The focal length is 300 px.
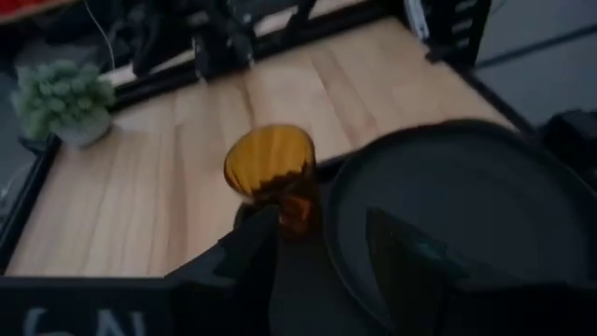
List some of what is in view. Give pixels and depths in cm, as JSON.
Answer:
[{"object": "cup", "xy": [270, 168], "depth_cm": 32.6}, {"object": "plate", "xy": [456, 205], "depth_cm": 32.5}]

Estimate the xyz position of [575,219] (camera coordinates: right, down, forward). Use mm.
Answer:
(249, 44, 271)

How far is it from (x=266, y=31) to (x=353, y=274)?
559mm

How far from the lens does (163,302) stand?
35 millimetres

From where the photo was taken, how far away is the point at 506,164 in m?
0.327

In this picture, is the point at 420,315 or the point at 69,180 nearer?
the point at 420,315

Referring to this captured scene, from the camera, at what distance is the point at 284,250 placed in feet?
1.136

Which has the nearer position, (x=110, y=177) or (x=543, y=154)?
(x=543, y=154)

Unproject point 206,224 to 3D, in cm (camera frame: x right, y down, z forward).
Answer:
(-12.3, 6.9, 39.4)

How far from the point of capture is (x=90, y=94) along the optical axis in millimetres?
513

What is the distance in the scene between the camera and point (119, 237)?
0.414 meters

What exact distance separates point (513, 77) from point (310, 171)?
1700 mm

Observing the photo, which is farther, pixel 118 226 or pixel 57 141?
pixel 57 141

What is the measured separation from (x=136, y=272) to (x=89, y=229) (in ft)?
0.425

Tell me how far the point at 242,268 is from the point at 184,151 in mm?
475

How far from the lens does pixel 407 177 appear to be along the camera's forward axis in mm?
357

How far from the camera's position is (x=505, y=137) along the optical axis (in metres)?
0.333

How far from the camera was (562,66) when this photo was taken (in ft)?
4.876
